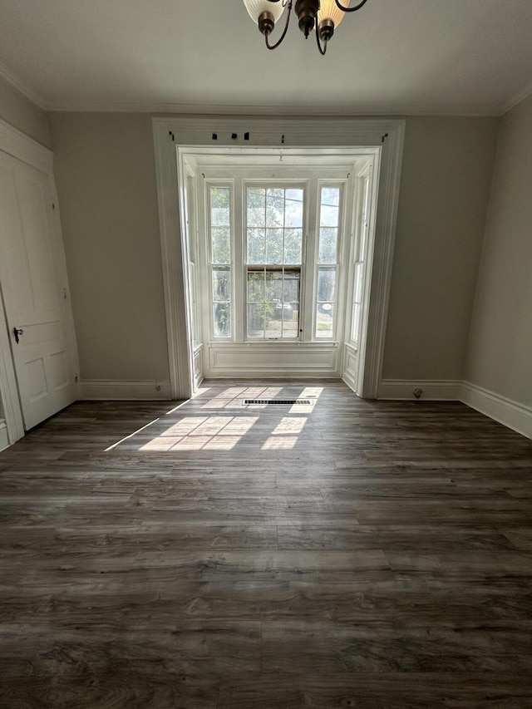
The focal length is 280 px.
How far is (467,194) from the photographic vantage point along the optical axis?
299cm

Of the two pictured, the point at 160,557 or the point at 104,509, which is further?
the point at 104,509

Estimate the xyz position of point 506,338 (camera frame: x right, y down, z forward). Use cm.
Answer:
(246, -16, 282)

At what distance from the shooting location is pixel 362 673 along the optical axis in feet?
3.17

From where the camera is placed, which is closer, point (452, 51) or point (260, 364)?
point (452, 51)

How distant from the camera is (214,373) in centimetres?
420

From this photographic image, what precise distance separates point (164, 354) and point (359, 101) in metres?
3.37

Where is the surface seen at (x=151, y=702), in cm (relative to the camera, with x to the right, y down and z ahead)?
(-37, 112, 89)

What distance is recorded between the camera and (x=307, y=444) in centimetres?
243

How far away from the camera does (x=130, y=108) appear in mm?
2795

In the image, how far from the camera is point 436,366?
3367 millimetres

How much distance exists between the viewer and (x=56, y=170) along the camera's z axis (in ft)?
9.55

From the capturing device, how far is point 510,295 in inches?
110

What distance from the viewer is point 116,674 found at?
0.96 metres

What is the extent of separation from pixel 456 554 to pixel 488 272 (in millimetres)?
2914

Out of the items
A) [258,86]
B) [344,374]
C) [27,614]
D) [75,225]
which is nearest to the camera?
[27,614]

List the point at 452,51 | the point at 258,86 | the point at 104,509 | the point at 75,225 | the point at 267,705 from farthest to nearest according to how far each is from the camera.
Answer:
the point at 75,225, the point at 258,86, the point at 452,51, the point at 104,509, the point at 267,705

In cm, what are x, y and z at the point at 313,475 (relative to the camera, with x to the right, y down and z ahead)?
(35, 88, 202)

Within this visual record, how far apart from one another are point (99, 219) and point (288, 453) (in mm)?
3120

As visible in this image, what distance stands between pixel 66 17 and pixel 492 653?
4.15 m

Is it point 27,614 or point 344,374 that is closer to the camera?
point 27,614

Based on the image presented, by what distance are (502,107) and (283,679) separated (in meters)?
4.66

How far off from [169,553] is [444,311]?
3.51 meters
